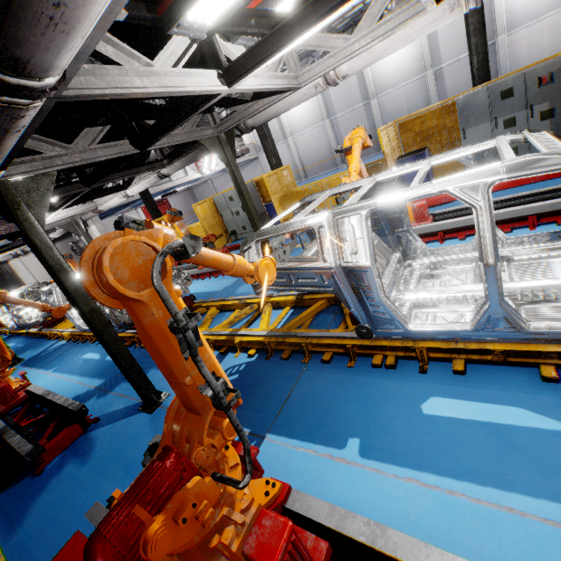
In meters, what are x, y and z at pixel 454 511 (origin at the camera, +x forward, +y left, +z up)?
(1.94, -1.16, -1.54)

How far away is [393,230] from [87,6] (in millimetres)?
3883

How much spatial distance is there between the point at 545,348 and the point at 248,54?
4.02 meters

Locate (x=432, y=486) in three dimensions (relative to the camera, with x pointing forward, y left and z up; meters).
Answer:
(2.12, -1.10, -1.50)

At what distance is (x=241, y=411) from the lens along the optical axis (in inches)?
139

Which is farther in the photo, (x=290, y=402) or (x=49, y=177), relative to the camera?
(x=49, y=177)

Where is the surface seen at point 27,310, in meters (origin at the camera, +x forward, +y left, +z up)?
(11.32, 9.94, -1.20)

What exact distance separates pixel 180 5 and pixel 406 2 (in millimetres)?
3260

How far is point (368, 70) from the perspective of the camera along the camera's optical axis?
2177 centimetres

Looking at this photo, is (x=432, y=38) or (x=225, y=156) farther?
(x=432, y=38)

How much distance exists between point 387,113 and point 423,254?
23441 millimetres

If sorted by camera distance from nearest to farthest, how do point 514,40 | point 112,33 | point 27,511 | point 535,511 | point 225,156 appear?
point 535,511 < point 112,33 < point 27,511 < point 225,156 < point 514,40

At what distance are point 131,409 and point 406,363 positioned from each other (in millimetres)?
4033

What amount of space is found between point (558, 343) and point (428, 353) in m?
1.04

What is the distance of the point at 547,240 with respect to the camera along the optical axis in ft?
11.1

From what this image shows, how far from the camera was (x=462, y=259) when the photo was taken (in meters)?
3.86

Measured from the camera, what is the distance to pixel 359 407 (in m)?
2.94

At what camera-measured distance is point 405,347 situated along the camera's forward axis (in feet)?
10.9

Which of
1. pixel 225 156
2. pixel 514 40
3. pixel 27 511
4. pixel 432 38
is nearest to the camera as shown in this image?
pixel 27 511

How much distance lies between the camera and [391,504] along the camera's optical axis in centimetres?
211

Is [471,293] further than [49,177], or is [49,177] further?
[49,177]

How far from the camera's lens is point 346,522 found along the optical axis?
5.85 feet

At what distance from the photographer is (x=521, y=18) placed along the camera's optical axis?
17.2m
